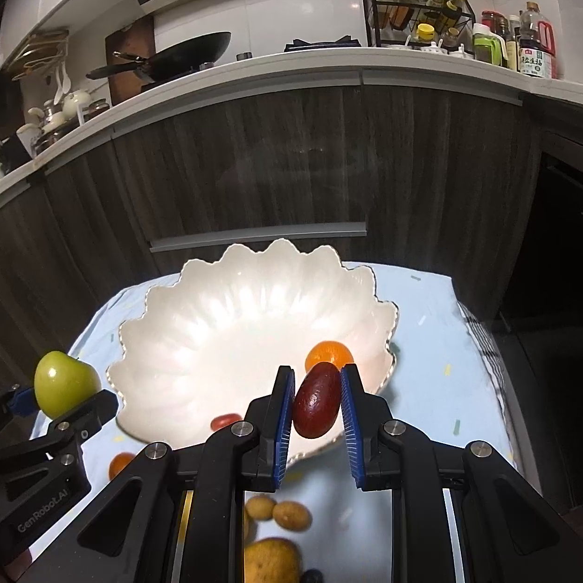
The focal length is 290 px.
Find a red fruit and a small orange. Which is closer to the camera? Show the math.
Red fruit: pixel (315, 405), depth ≈ 10.8 cm
Small orange: pixel (334, 352), depth ≈ 24.6 cm
Depths: 10.8 < 24.6
Closer to the camera: red fruit
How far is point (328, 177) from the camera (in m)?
0.560
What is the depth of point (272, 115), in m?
0.477
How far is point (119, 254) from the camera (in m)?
0.713
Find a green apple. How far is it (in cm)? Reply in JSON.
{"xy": [74, 381], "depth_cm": 11.2}
